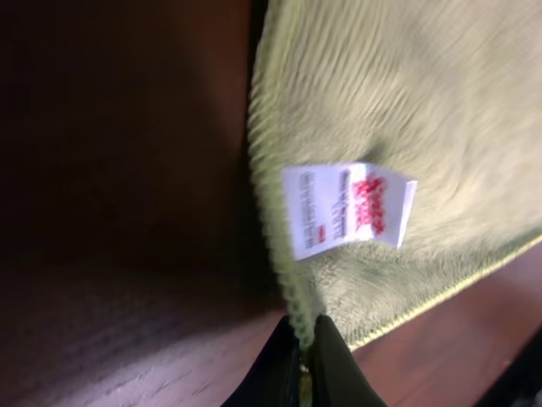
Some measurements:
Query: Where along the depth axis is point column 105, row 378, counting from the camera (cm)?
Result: Somewhere near 8.2 cm.
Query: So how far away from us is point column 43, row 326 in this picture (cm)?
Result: Roughly 7.0 cm from the viewpoint.
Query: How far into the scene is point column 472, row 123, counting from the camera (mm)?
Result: Maybe 120 mm.
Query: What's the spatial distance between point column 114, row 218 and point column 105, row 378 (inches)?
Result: Close to 1.5 in.
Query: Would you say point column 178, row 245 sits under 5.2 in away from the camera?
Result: yes
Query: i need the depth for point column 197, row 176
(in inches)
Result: 2.9 in.
